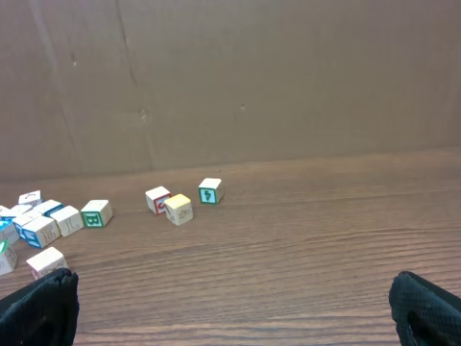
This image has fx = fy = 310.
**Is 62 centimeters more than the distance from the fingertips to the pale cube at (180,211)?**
yes

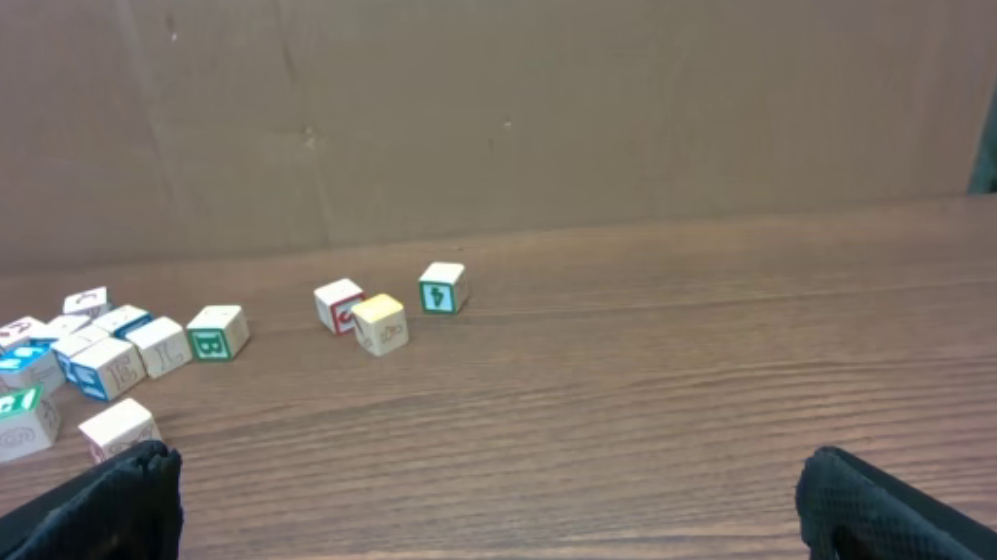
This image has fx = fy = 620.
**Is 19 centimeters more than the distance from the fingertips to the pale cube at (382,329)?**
no

